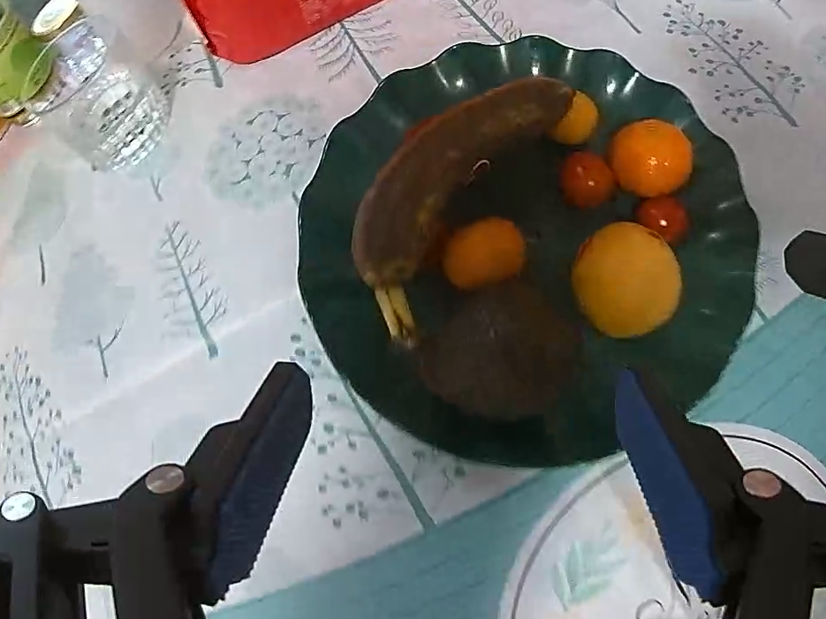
To head to the orange at (648, 156), should the small yellow fruit at (625, 267) move down or up in the image? Answer: Up.
With the gripper camera fixed, should the orange at (648, 156) be shifted right or left to centre it horizontally? Answer: Left.
Would the gripper, opening to 1 inch, be too small for the small yellow fruit at (625, 267)? Write 1 for yes and 0 for no. Answer: 1
